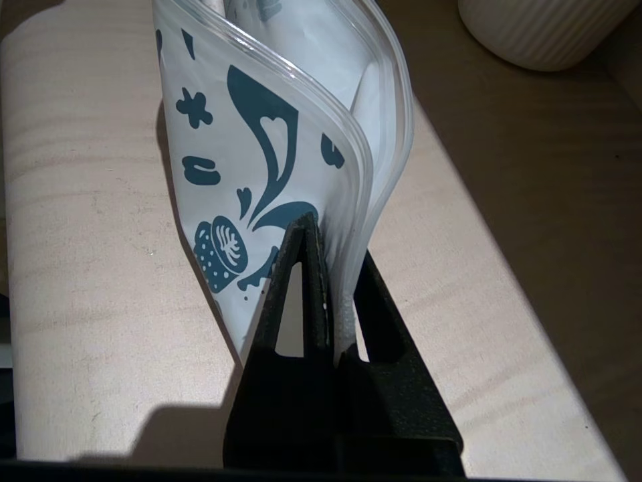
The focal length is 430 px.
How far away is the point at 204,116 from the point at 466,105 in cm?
17.3

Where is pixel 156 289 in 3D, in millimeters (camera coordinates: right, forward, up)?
(-62, 159, -18)

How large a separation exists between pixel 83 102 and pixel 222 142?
0.10 m

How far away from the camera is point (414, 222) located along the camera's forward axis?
203 mm

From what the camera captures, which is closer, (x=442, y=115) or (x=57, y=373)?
(x=57, y=373)

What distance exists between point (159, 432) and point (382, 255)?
0.11 metres

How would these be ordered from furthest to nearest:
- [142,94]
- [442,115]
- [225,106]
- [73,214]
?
[442,115], [142,94], [73,214], [225,106]

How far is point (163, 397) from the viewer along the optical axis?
142mm

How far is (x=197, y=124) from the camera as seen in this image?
131 mm

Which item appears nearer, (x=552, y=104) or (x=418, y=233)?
(x=418, y=233)

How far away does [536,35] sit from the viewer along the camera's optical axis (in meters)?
0.26

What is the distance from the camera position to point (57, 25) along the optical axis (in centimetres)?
20.7

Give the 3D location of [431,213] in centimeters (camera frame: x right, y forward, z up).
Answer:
(5.2, 20.8, 1.3)

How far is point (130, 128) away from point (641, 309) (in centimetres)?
24.9

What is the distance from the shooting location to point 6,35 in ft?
0.68

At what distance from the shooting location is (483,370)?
0.18 metres

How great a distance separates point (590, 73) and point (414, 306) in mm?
221

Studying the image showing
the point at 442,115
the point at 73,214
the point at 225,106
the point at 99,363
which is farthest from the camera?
the point at 442,115

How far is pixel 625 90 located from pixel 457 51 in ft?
0.38

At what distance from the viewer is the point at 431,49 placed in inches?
10.47

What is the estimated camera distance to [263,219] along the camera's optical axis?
13.1 cm

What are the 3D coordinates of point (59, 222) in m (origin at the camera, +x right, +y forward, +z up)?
(-0.103, 0.163, 0.007)

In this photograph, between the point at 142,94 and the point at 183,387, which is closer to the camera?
the point at 183,387
